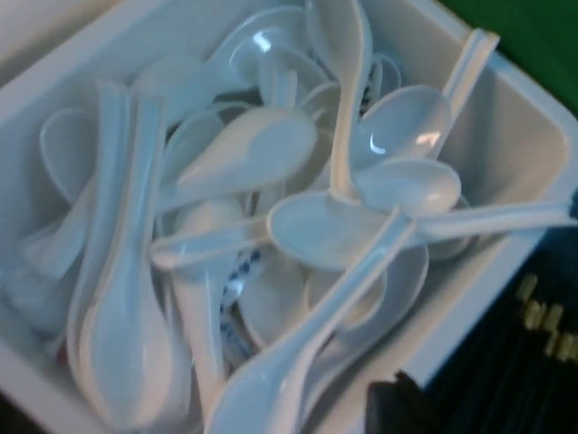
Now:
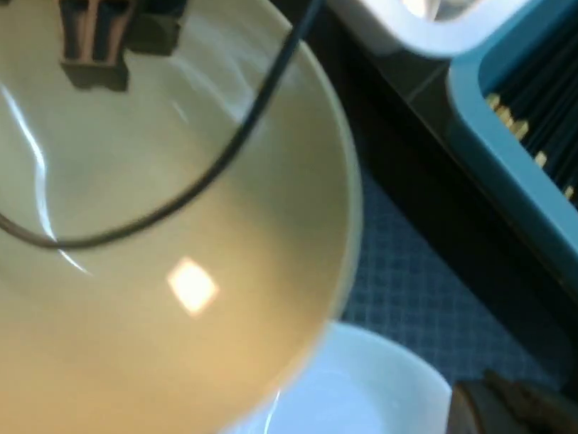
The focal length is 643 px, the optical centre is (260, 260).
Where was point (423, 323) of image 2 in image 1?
out of view
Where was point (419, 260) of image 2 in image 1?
out of view
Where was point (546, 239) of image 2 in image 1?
out of view
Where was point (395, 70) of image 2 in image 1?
out of view
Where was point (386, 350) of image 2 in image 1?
out of view
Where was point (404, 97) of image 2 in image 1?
out of view
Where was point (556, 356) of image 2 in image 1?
out of view
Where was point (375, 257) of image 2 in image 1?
out of view
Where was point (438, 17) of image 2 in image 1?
out of view
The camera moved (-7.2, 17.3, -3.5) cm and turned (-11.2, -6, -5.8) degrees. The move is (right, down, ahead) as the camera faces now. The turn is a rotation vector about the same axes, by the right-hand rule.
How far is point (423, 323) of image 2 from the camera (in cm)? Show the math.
Same point in image 1: out of view, so can't triangulate
Depth by eye ≈ 37.1 cm
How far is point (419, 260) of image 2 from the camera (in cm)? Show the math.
Same point in image 1: out of view, so can't triangulate
Depth by eye ≈ 37.2 cm
